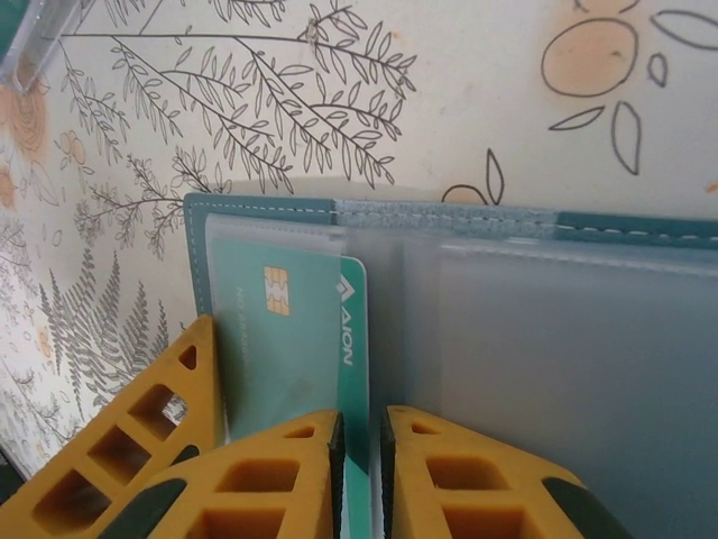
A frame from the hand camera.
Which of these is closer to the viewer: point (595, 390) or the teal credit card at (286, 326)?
Pretty sure it's point (595, 390).
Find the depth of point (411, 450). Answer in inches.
Close to 2.8in.
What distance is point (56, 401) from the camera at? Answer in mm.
The depth is 241mm.
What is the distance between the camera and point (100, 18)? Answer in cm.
It's 13.7cm away.
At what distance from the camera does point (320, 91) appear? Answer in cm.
9.4cm from the camera.
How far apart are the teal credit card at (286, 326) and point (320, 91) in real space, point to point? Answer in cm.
roughly 5.3cm
